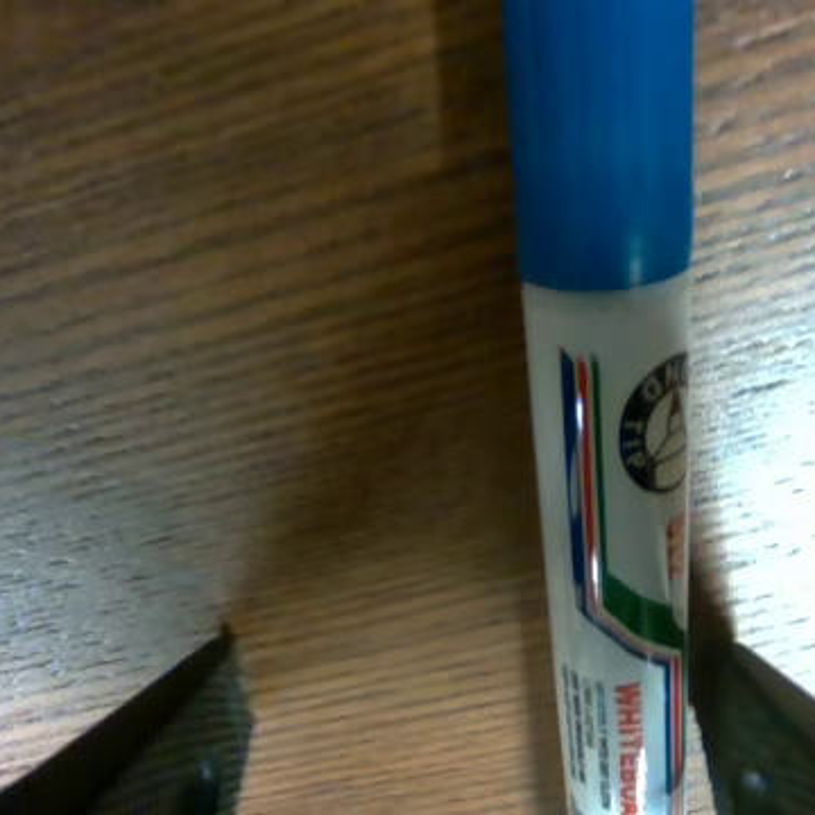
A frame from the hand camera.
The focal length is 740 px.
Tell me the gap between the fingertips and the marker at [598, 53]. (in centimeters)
7.4 centimeters
